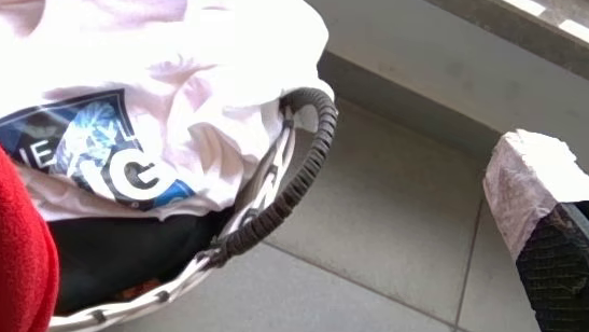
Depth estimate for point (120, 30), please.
Its depth is about 0.525 meters.
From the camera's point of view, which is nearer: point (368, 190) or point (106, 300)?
Should be point (106, 300).
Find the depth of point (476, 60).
Maybe 0.862 meters.
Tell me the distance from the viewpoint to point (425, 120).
Somewhere near 0.982 meters.
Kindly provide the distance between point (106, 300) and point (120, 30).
Roughly 0.205 meters.
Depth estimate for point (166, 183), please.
About 0.483 meters.
